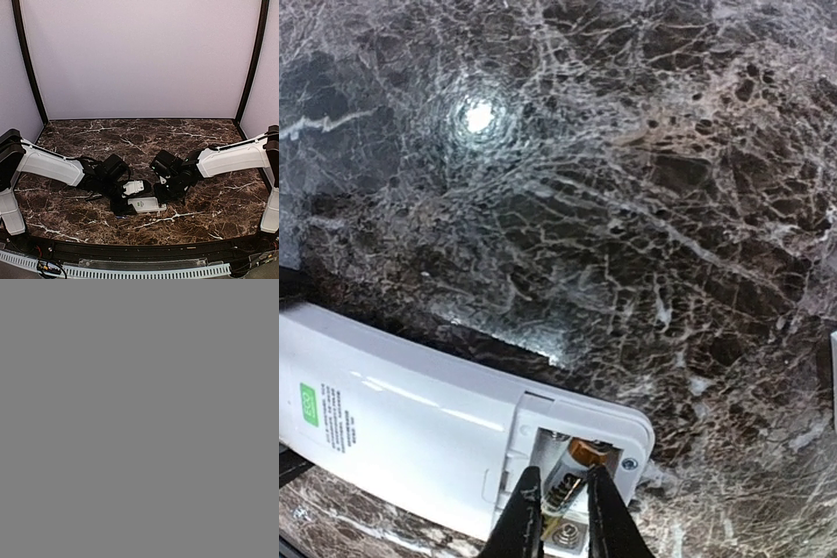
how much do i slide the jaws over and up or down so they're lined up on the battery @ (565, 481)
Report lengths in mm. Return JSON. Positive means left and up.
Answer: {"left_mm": 0, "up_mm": 11}
